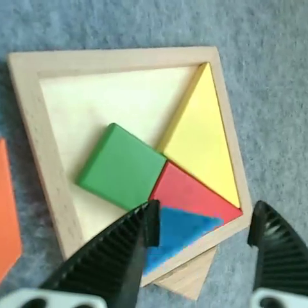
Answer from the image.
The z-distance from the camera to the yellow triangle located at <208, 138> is 178 millimetres.
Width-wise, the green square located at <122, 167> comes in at 36 millimetres.
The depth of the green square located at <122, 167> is 143 millimetres.
